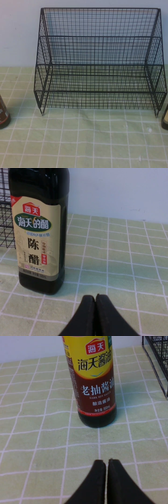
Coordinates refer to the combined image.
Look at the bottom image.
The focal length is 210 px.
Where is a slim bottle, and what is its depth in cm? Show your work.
Position in the image: (94, 383)
Edge pixels: (71, 382), (114, 379)
Span in the image = √((114 − 71)² + (382 − 379)²) = 43 px
Physical span ≈ 6.0 cm
Depth = focal length × physical span ÷ span in the image = 210 × 6.0 ÷ 43 = 29.3 cm
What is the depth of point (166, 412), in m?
0.354
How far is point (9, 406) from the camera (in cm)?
40.9
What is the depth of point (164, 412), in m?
0.354
